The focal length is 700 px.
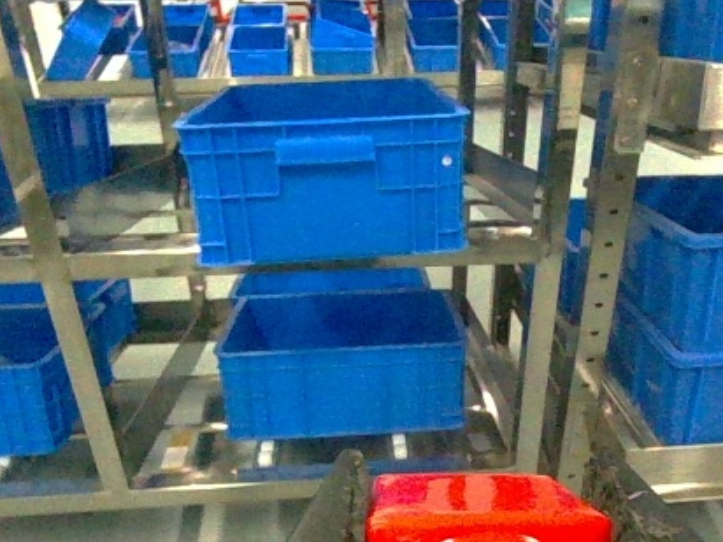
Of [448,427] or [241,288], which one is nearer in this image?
[448,427]

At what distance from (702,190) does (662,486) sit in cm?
56.6

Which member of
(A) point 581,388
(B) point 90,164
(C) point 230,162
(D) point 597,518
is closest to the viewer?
(D) point 597,518

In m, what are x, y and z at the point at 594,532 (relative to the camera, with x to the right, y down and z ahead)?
(0.028, 0.031, 0.080)

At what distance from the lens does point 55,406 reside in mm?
1218

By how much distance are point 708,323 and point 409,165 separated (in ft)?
1.573

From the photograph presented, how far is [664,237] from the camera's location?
3.265ft

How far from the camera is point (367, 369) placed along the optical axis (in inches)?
46.42

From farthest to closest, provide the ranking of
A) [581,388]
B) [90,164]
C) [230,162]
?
[90,164] → [581,388] → [230,162]

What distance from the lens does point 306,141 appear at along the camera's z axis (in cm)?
77.6

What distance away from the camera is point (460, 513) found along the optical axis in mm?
82

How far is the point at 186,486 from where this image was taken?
1123 mm

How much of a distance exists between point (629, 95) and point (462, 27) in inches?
27.60

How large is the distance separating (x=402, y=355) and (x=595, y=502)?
3.593 feet

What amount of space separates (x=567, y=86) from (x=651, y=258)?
0.332m

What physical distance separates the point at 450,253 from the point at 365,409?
1.345ft

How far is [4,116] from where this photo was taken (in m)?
0.859

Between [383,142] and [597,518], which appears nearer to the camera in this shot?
[597,518]

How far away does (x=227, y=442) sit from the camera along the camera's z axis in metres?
1.602

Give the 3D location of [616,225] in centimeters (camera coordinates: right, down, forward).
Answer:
(35.6, -6.3, 96.5)

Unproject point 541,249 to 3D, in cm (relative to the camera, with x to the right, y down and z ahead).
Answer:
(24.3, -2.8, 94.5)

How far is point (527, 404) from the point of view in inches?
42.22

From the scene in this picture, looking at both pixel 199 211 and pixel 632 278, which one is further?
pixel 632 278
